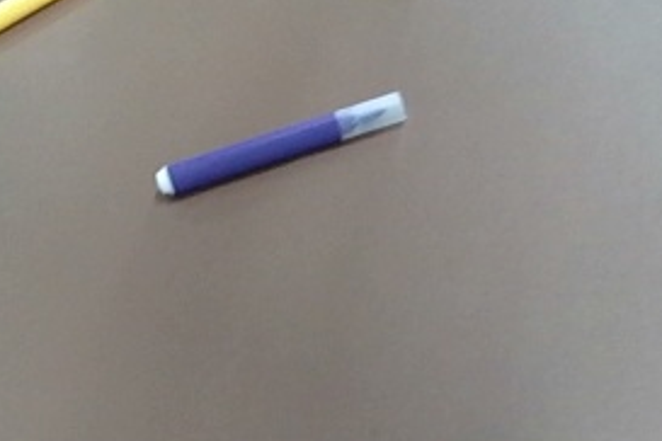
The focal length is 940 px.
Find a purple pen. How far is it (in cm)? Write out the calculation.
Pixel: (200, 170)
Endpoints: (157, 186), (403, 104)
Span in the image = √((403 − 157)² + (186 − 104)²) = 259 px
Physical span ≈ 13.4 cm
Distance from the camera = focal length × physical span / span in the image = 940 × 13.4 / 259 = 48.6 cm
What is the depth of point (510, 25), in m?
0.534
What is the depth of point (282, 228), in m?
0.456
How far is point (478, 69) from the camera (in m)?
0.514
